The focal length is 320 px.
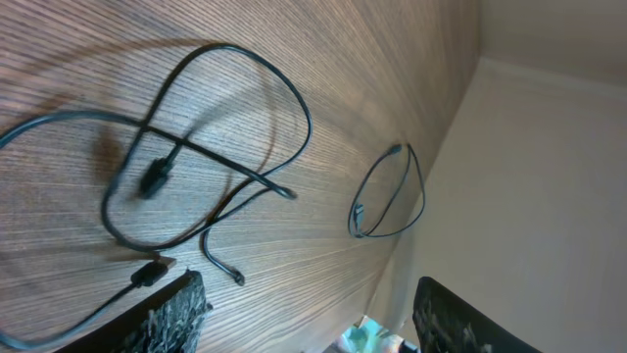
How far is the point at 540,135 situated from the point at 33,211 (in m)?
0.91

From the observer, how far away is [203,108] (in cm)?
19.3

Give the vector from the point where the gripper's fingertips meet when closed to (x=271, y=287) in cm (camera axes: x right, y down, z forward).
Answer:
(-4.8, 9.4, 27.2)

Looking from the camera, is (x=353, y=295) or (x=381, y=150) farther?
(x=353, y=295)

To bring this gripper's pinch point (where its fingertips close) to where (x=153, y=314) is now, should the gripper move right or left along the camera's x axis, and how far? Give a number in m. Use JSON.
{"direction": "left", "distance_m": 0.033}

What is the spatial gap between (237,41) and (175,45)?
0.138 feet

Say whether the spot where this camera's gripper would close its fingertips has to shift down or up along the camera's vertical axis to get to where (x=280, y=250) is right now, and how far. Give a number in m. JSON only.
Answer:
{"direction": "down", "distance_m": 0.046}

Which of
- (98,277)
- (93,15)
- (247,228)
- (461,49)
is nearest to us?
(93,15)

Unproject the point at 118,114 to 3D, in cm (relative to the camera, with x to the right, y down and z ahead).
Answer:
(-9.6, -3.1, 15.5)

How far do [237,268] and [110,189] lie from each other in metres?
0.15

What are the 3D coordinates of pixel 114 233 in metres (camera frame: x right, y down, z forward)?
(-0.113, 0.032, 0.179)

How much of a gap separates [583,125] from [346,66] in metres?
0.71

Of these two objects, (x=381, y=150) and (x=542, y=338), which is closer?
(x=381, y=150)

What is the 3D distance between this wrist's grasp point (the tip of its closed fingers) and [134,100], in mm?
132

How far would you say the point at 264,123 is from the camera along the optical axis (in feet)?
0.80

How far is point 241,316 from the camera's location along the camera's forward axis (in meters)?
0.34

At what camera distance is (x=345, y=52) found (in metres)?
0.30

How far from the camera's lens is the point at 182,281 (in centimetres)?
8.3

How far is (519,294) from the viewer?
734 millimetres

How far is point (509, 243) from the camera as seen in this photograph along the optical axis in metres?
0.75

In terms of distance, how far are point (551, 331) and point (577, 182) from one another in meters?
0.34

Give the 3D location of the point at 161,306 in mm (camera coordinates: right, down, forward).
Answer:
(-33, 28, 69)

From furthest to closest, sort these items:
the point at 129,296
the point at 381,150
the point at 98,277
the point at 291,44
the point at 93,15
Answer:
the point at 381,150 > the point at 291,44 > the point at 129,296 > the point at 98,277 > the point at 93,15

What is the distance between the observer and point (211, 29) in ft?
0.58

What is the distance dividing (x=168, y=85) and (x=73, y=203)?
0.07 m

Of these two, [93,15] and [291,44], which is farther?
[291,44]

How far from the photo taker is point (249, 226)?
0.28m
